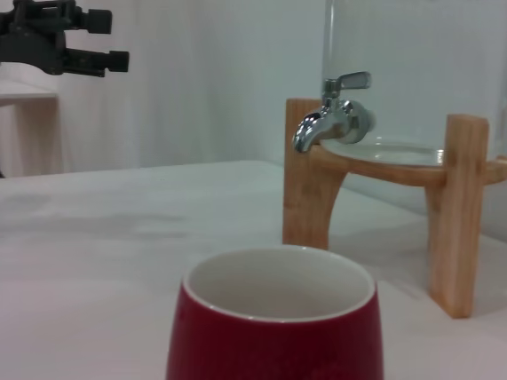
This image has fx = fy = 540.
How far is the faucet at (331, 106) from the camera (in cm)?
40.5
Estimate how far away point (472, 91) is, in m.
0.400
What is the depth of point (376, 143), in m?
0.420
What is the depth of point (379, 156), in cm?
41.9
